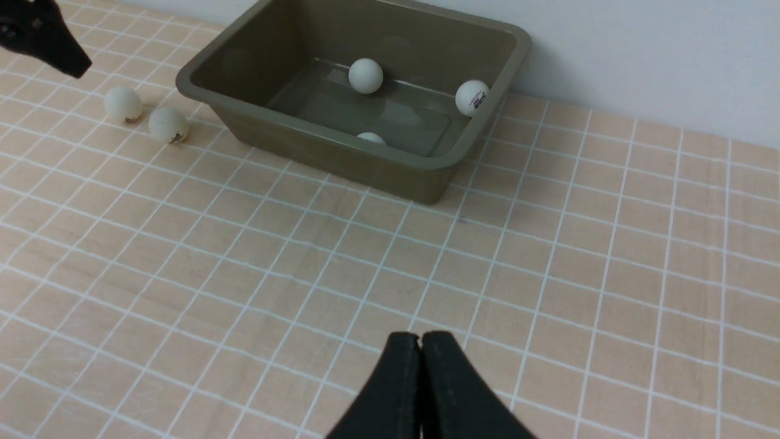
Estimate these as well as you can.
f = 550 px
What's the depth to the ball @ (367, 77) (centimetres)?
63.2
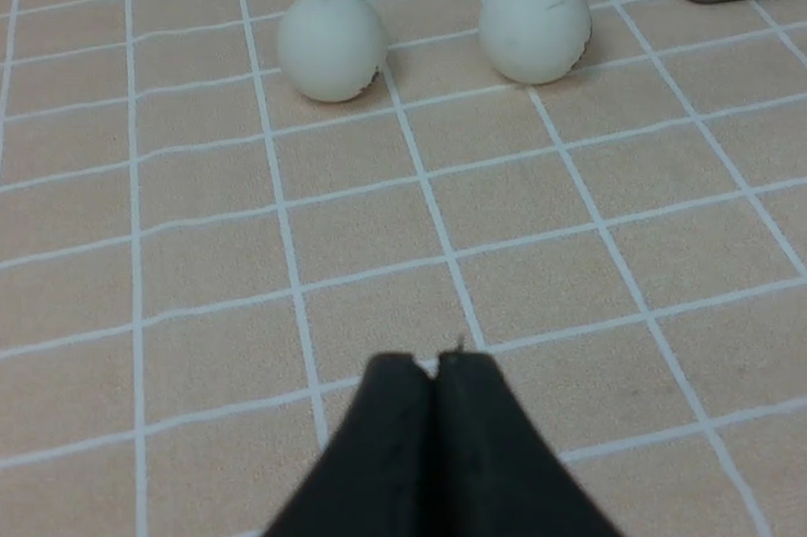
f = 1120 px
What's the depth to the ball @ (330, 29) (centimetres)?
37.7
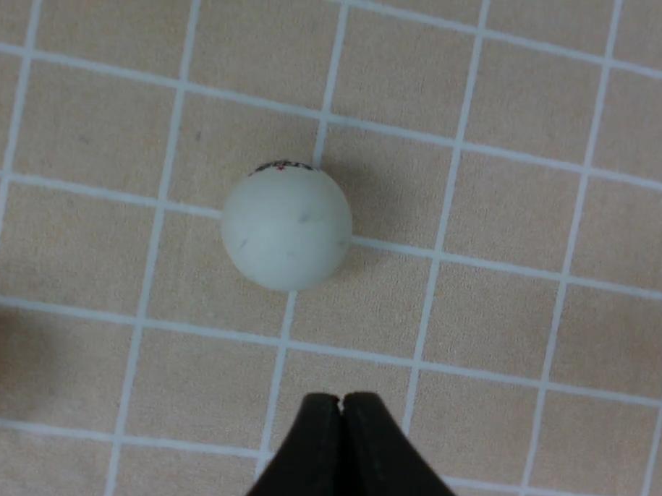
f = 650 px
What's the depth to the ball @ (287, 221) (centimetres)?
18.3
